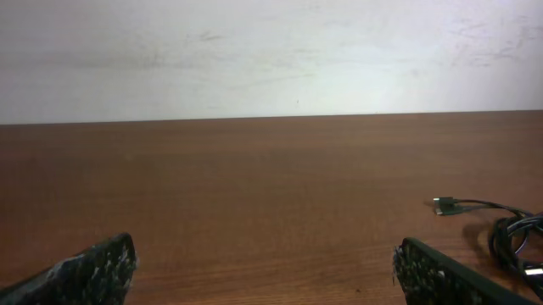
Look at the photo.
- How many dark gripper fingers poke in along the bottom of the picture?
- Two.
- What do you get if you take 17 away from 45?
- 28.
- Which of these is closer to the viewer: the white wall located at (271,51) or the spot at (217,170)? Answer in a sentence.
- Between the spot at (217,170) and the white wall located at (271,51), the nearer to the camera turns out to be the spot at (217,170).
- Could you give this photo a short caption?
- A nearly bare brown wooden surface with a coiled black cable near its right edge.
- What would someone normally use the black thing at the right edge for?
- It's a cable, normally used to connect devices for power or data.
